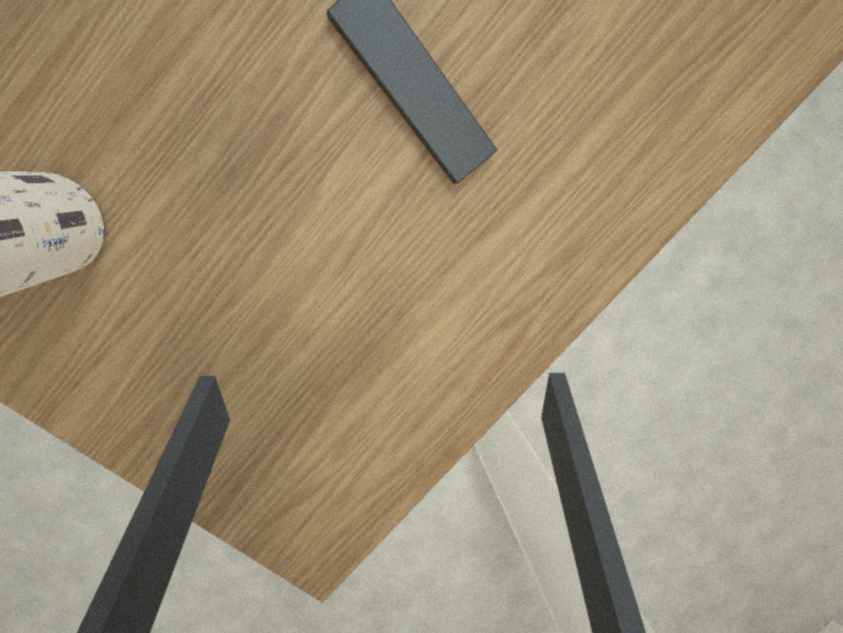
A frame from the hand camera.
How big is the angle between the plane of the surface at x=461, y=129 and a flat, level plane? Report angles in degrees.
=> 0
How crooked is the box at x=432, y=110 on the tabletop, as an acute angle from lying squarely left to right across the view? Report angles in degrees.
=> 51
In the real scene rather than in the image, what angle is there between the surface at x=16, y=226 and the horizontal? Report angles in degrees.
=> 90
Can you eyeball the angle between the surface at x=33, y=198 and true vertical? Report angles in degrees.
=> 0
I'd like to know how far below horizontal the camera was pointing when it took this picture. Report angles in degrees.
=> 74
